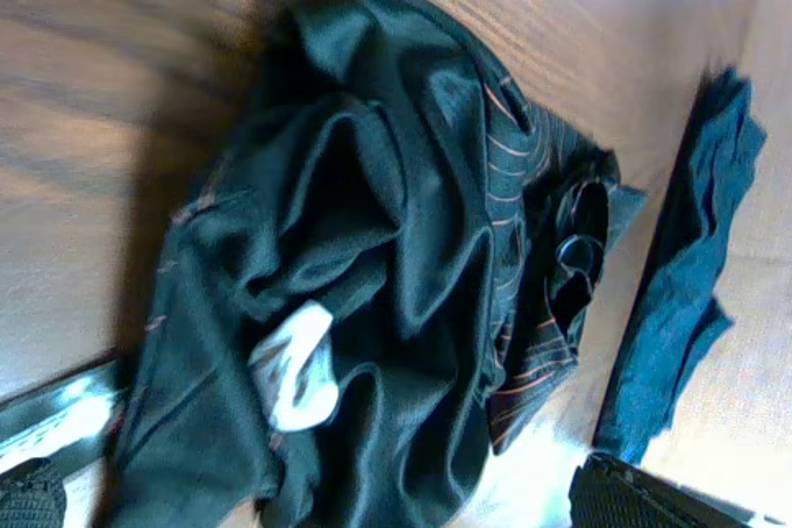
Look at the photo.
**How broad is the small pale tag? In m, please.**
0.024m

**I need the length of the small pale tag. In m, please.**
0.034m

